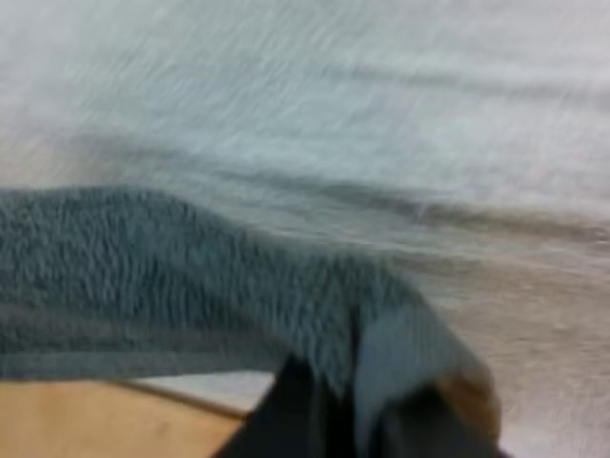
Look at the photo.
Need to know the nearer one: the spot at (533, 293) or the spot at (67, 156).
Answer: the spot at (533, 293)
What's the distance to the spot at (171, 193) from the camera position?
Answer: 0.380 metres
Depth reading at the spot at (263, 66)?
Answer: 0.367 metres
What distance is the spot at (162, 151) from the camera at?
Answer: 0.384 metres
